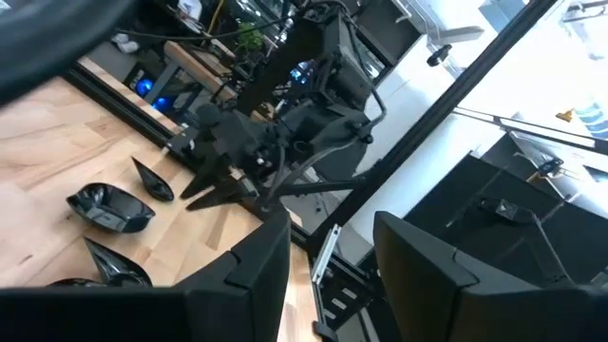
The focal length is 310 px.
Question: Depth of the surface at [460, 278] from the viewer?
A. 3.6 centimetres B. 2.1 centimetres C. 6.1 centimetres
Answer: C

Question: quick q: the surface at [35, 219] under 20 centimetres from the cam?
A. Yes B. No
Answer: B

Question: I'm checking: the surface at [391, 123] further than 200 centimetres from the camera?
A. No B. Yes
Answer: B

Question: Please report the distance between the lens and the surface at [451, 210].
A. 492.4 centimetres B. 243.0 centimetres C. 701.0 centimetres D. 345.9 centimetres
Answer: B

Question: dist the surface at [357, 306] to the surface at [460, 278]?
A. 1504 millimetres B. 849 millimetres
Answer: B

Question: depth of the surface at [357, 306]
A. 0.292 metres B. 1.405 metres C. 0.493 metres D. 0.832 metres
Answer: D

